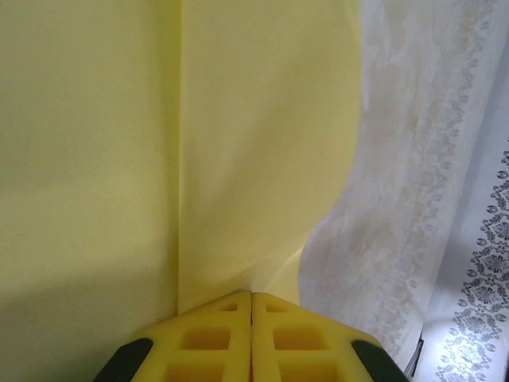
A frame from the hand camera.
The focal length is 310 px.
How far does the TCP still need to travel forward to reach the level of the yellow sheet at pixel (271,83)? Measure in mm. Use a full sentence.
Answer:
Depth-wise, along the approach, the yellow sheet at pixel (271,83) lies in front of the fingers by 16 millimeters.
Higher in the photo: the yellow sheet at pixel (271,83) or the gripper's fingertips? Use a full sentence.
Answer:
In the photo, the yellow sheet at pixel (271,83) appears higher than the gripper's fingertips.
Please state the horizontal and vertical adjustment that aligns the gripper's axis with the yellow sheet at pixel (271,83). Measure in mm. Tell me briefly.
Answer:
It's 5 millimeters to the right and 62 millimeters up.
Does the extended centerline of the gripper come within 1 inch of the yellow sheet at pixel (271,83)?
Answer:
No.
